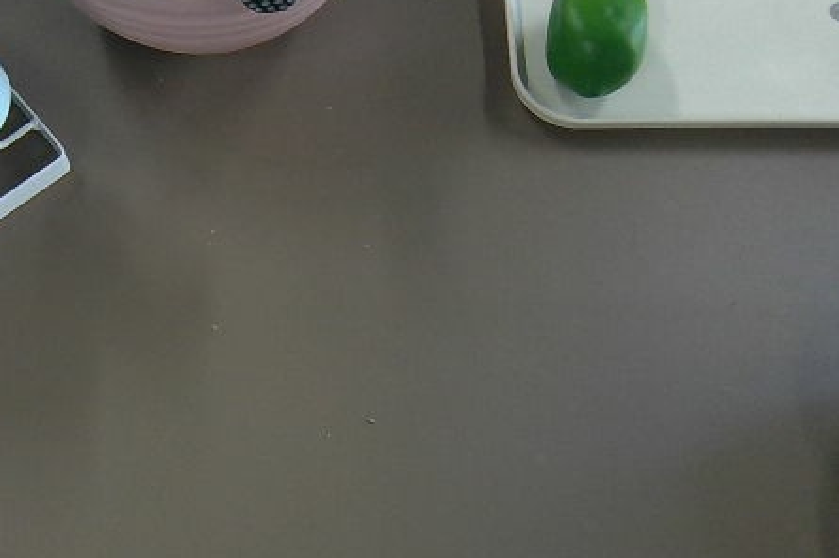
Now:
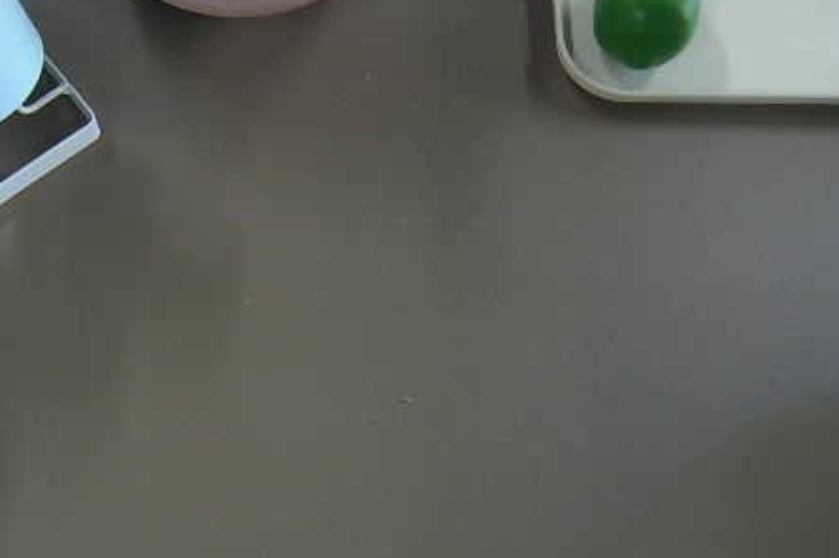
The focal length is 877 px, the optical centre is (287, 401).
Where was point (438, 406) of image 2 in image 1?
[401, 426]
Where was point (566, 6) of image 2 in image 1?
[520, 38]
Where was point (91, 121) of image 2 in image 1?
[61, 155]
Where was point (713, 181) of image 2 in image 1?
[664, 204]
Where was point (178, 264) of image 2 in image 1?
[147, 293]
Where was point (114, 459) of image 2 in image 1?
[86, 483]
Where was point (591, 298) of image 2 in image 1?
[548, 319]
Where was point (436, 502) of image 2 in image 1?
[401, 520]
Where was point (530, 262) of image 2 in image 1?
[489, 285]
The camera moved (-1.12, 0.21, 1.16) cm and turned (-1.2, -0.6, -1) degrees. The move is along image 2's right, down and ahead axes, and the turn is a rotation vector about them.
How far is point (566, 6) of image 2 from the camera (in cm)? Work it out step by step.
In image 1: (520, 38)
Lens distortion: small
Without the rotation = (520, 38) rotated by (1.2, 0.6, 1) degrees = (539, 19)
Disparity in x = 539 - 566 = -27 px
Pixels from centre = 539 - 287 = 252 px
Depth = (focal length × move right - pixels from centre × move ahead) / disparity = (877 × (-1.12) - 252 × 1.16) / (-27) = (-982.24 - 292.32) / (-27) = -1274.56 / (-27) = 47.2 cm
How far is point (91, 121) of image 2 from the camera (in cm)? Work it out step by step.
In image 1: (61, 155)
Lens distortion: small
Without the rotation = (61, 155) rotated by (1.2, 0.6, 1) degrees = (74, 132)
Disparity in x = 74 - 91 = -17 px
Pixels from centre = 74 - 287 = -213 px
Depth = (focal length × move right - pixels from centre × move ahead) / disparity = (877 × (-1.12) - (-213) × 1.16) / (-17) = (-982.24 - (-247.08)) / (-17) = -735.16 / (-17) = 43.2 cm
